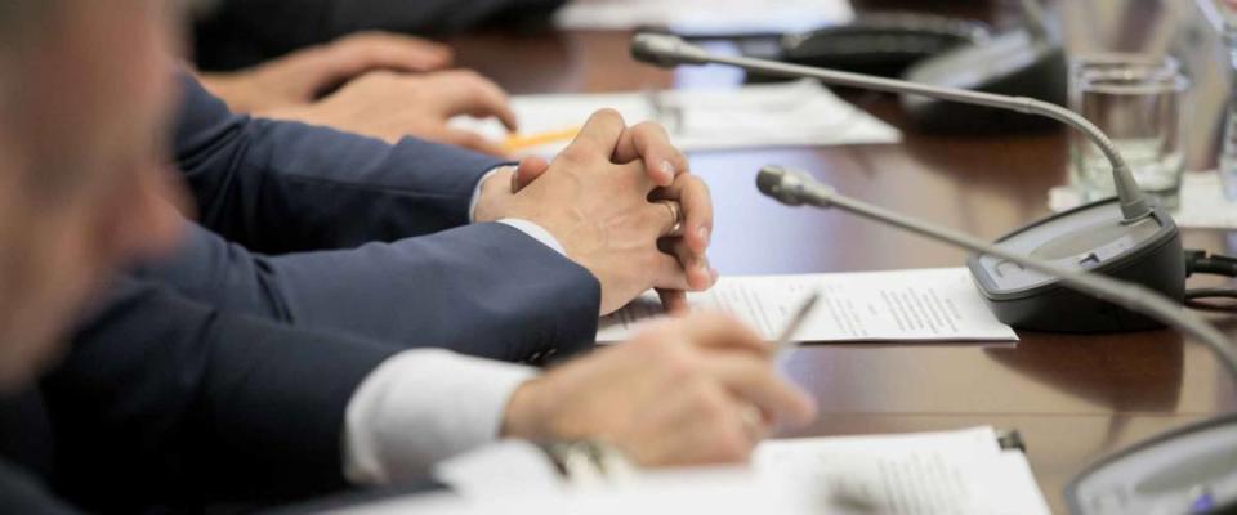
depth of the gooseneck microphone at x=1049, y=238
=> 5.7 ft.
Find which of the white paper on table at x=706, y=116 and the glass of water at x=1129, y=122 lies farther from the camera.
=> The white paper on table.
Tell me how far into the scene the spot at x=1037, y=330 sits, measured from the camera.
=> 5.5 ft.
